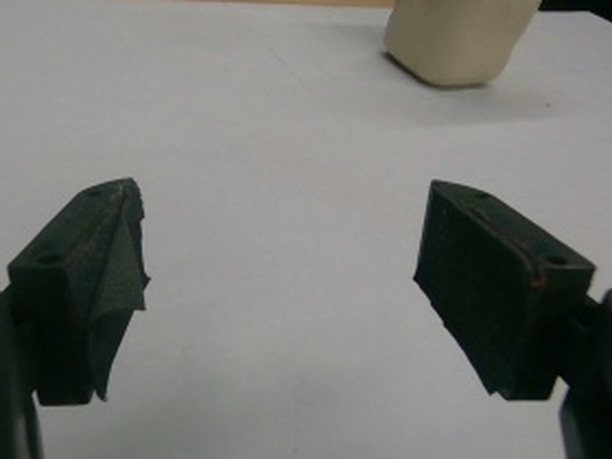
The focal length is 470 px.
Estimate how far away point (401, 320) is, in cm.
18.7
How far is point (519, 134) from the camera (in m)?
0.33
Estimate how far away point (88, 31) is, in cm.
33.2
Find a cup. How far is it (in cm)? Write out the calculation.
Position in the image: (462, 33)
Edge pixels: (385, 34), (521, 34)
Span in the image = 521 − 385 = 136 px
True span ≈ 9.8 cm
Depth = focal length × true span ÷ span in the image = 470 × 9.8 ÷ 136 = 33.9 cm
